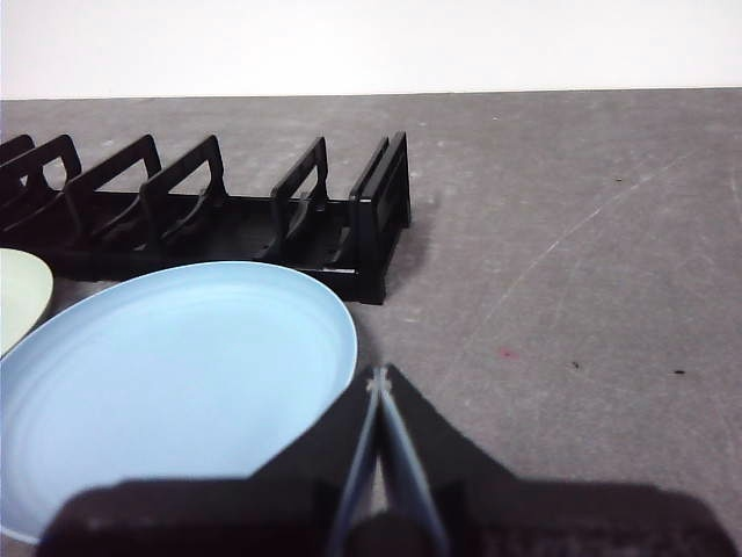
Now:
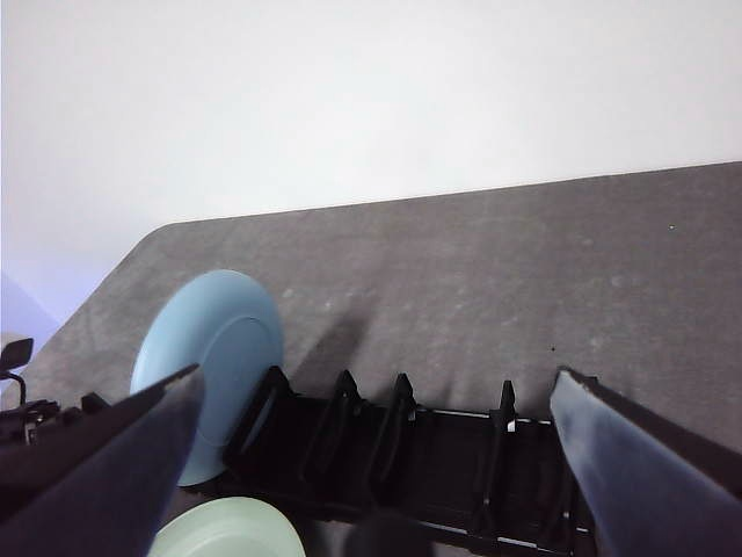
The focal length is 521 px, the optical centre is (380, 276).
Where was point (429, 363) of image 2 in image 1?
[250, 186]
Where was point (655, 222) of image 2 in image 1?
[482, 116]
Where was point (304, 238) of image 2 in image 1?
[141, 113]
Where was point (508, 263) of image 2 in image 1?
[348, 133]
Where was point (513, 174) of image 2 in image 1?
[366, 82]
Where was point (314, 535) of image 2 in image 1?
[72, 294]
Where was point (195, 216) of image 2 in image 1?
[19, 93]
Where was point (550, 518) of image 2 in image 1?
[341, 250]
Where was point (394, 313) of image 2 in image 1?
[224, 157]
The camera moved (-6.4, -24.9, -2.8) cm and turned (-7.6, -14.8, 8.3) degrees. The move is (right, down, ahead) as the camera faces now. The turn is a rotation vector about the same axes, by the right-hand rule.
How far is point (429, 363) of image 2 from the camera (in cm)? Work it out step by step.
Match in image 1: (250, 186)
Lens distortion: small
Corrected for the turn = (250, 186) rotated by (7.6, 14.8, -8.3) degrees = (369, 127)
Disparity in y = 127 − 363 = -236 px
Pixels from centre = 127 − 276 = -149 px
Depth = (focal length × move down − pixels from centre × move ahead) ÷ disparity = (521 × (-24.9) − (-149) × (-2.8)) ÷ (-236) = (-12972.9 − 417.2) ÷ (-236) = -13390.1 ÷ (-236) = 56.7 cm
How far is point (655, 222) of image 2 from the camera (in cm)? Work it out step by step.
Match in image 1: (482, 116)
Lens distortion: small
Corrected for the turn = (482, 116) rotated by (7.6, 14.8, -8.3) degrees = (609, -7)
Disparity in y = -7 − 222 = -229 px
Pixels from centre = -7 − 276 = -283 px
Depth = (focal length × move down − pixels from centre × move ahead) ÷ disparity = (521 × (-24.9) − (-283) × (-2.8)) ÷ (-229) = (-12972.9 − 792.4) ÷ (-229) = -13765.3 ÷ (-229) = 60.1 cm
